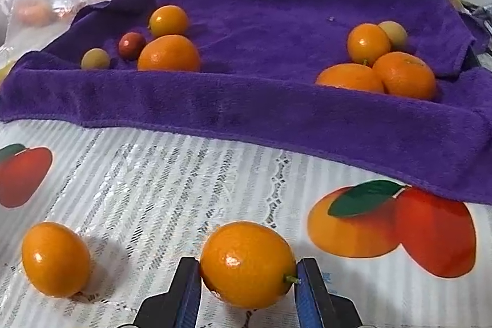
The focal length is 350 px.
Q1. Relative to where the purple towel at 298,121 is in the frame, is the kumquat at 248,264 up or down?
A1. down

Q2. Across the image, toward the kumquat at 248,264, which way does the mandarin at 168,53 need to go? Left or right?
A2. right

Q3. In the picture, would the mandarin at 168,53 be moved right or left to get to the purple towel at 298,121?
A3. right

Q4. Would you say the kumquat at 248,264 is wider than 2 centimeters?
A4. yes

